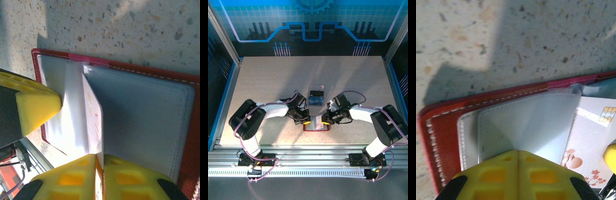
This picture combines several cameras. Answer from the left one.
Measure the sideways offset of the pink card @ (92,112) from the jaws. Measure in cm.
0.4 cm left
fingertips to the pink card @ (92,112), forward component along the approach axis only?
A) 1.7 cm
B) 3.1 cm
A
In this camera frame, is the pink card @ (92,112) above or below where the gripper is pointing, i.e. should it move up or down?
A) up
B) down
A
